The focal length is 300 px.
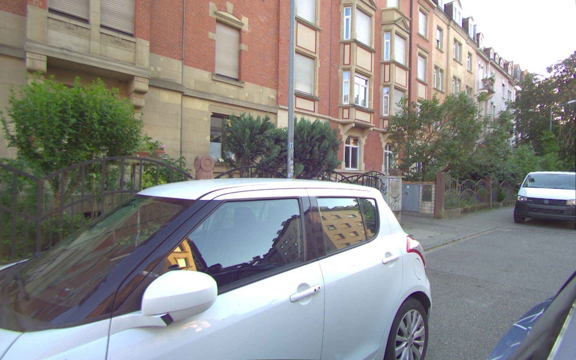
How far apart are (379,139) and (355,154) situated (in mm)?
2088

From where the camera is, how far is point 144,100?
930 centimetres

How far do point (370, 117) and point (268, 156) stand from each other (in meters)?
13.2

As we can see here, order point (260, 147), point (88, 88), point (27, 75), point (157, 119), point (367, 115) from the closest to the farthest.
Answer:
point (27, 75) < point (88, 88) < point (260, 147) < point (157, 119) < point (367, 115)

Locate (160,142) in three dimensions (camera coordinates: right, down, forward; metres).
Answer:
(-3.45, -0.92, 8.32)

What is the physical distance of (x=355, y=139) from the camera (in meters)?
18.7

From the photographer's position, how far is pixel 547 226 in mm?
10176

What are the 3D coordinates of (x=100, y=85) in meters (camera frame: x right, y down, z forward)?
(-2.62, -1.26, 4.26)

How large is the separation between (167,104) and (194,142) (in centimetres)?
164

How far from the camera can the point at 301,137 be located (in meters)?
6.61

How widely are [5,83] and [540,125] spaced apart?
41.4 metres

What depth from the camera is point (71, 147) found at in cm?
398

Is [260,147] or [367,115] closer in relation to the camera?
[260,147]

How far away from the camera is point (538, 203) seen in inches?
410

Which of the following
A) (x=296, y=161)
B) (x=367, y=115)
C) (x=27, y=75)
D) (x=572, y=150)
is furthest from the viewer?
(x=572, y=150)

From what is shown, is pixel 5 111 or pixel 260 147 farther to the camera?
pixel 260 147

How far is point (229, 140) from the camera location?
19.8 feet

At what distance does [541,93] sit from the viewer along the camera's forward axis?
29.0m

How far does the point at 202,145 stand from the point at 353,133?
9712 millimetres

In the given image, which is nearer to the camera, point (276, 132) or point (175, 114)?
point (276, 132)

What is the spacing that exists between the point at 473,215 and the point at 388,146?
918 cm

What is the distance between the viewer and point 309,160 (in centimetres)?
685

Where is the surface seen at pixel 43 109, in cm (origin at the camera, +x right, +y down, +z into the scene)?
(-289, -78, 357)
